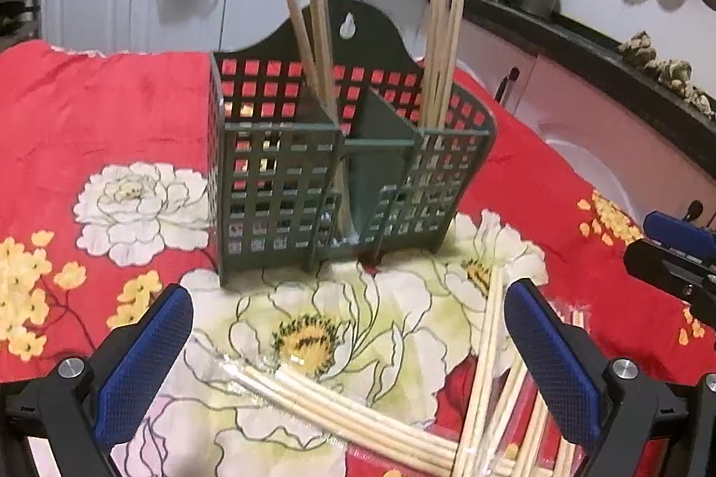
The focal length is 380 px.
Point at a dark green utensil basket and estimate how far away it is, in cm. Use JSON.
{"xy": [275, 149], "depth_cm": 18.8}
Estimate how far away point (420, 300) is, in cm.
24.0
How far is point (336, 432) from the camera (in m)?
0.16
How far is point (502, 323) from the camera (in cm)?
23.8
